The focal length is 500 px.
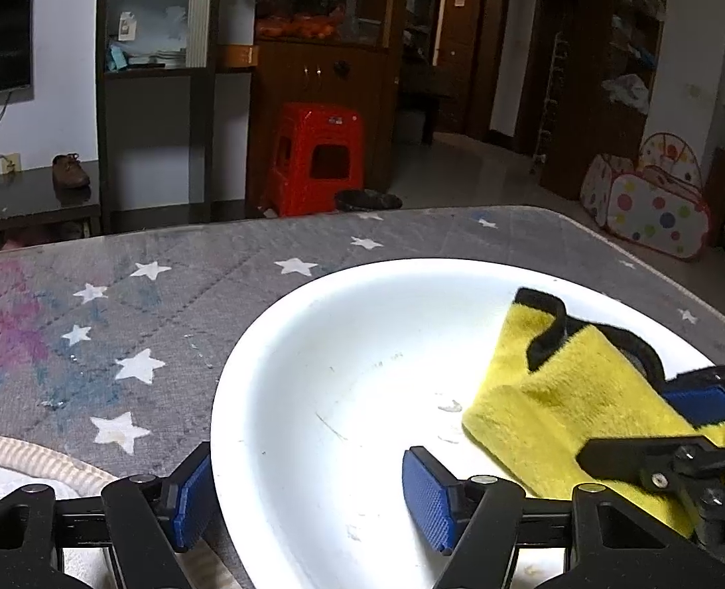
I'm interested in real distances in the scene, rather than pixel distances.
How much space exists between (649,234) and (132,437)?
11.367ft

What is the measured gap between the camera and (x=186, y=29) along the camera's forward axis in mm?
1507

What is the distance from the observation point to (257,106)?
2062 mm

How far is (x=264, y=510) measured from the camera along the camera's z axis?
10.8 cm

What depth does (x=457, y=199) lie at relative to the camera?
2974 millimetres

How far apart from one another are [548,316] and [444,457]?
0.264 feet

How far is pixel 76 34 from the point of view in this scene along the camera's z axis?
156.3 centimetres

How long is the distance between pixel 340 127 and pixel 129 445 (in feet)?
6.464

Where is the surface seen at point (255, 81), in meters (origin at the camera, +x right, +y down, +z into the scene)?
(-0.448, -0.946, 2.011)

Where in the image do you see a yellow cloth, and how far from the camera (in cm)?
(568,407), 18.0 cm

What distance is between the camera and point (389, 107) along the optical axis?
2.446 m

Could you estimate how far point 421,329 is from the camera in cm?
23.4

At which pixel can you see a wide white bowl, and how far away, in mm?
(316, 407), 180 mm

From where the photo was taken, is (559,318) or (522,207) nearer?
(559,318)

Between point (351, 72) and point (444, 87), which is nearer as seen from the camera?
point (351, 72)

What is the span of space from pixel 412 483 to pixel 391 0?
2.598 meters

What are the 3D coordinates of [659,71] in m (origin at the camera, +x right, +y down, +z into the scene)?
(2.541, -1.926, 3.339)

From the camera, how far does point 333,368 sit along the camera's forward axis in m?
0.198

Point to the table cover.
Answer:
(117, 301)

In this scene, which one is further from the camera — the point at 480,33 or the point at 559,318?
the point at 480,33
